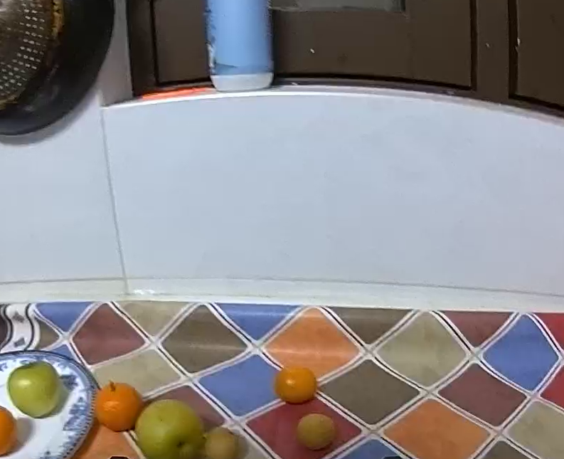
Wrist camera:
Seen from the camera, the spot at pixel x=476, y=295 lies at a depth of 427 mm.
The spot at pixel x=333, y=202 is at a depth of 416 mm.
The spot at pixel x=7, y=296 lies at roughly 468 mm from the camera.
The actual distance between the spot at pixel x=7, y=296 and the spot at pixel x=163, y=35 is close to 362 mm.
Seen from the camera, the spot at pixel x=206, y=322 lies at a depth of 424 mm.
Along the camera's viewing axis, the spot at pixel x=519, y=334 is 393 mm out.
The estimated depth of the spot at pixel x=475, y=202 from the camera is 403 mm.
